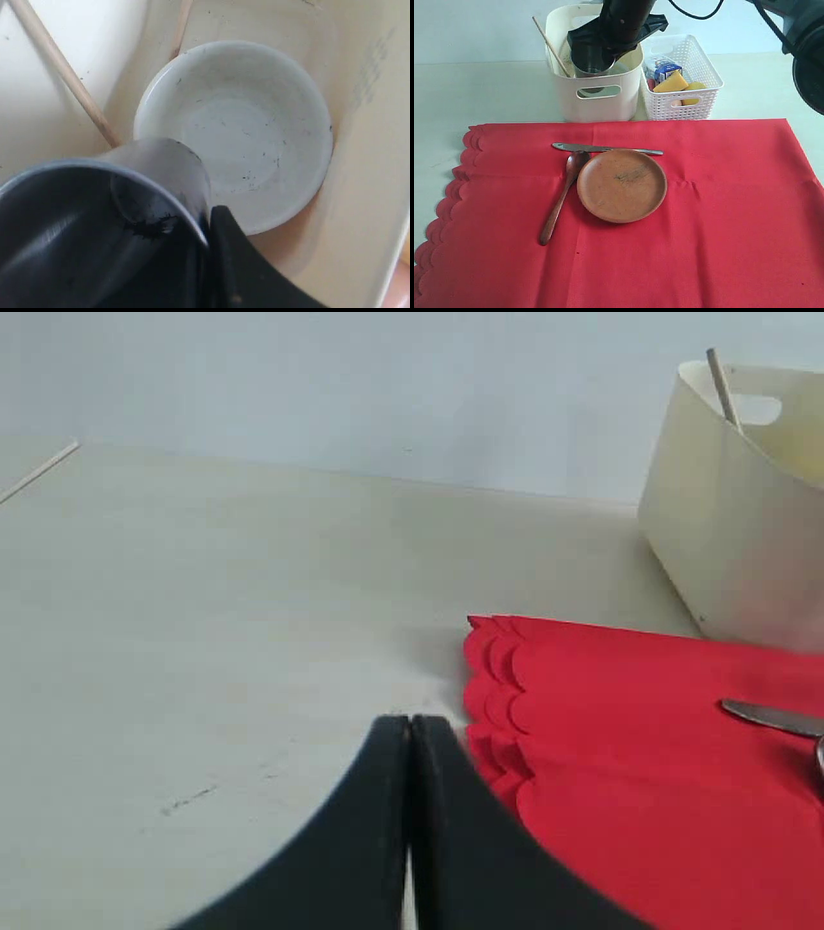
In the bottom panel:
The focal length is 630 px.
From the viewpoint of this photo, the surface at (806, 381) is 59 cm away.
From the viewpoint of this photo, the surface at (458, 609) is 49 cm away.
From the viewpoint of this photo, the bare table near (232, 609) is 46 cm away.
